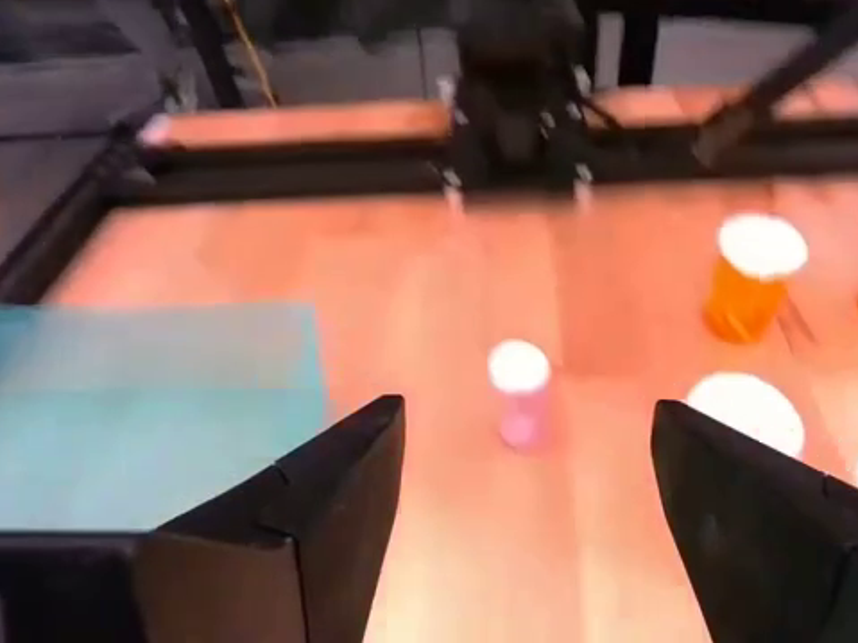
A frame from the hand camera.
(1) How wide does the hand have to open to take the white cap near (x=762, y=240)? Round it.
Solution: 2 inches
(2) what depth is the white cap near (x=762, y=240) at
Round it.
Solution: 13 inches
